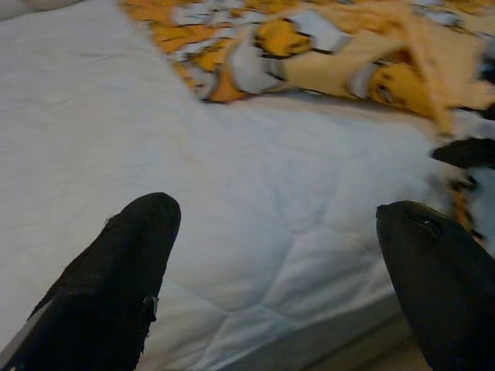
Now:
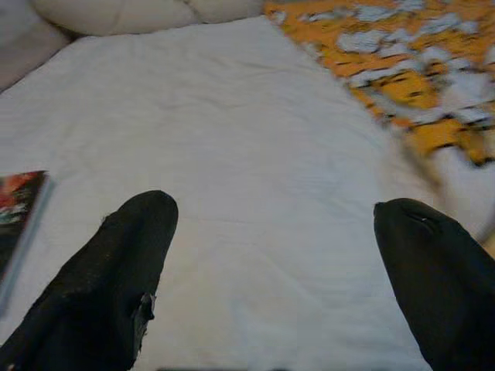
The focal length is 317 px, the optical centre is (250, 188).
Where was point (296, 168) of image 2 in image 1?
[106, 156]
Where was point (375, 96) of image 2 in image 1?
[192, 69]
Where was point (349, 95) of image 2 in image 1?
[172, 71]
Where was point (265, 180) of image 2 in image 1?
[73, 176]
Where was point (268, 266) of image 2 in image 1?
hidden
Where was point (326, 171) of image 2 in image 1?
[133, 154]
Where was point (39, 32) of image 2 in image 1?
out of view
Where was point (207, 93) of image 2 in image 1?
[29, 93]
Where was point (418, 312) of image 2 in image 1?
on the gripper
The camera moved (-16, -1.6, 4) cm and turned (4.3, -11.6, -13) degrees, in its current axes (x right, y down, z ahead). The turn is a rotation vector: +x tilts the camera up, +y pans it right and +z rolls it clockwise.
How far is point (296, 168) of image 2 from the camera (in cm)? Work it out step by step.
Same point in image 1: (106, 156)
Lens distortion: small
Corrected for the turn = (106, 156) rotated by (-4.3, 11.6, 13) degrees = (185, 159)
Parallax in x = 185 − 296 = -111 px
Pixels from centre = 185 − 250 = -65 px
Depth = (focal length × move right − pixels from centre × move ahead) ÷ parallax = (317 × (-16) − (-65) × 4) ÷ (-111) = (-5072 − (-260)) ÷ (-111) = -4812 ÷ (-111) = 43.4 cm
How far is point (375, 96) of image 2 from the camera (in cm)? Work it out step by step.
Same point in image 1: (192, 69)
Lens distortion: small
Corrected for the turn = (192, 69) rotated by (-4.3, 11.6, 13) degrees = (282, 94)
Parallax in x = 282 − 375 = -93 px
Pixels from centre = 282 − 250 = 32 px
Depth = (focal length × move right − pixels from centre × move ahead) ÷ parallax = (317 × (-16) − 32 × 4) ÷ (-93) = (-5072 − 128) ÷ (-93) = -5200 ÷ (-93) = 55.9 cm
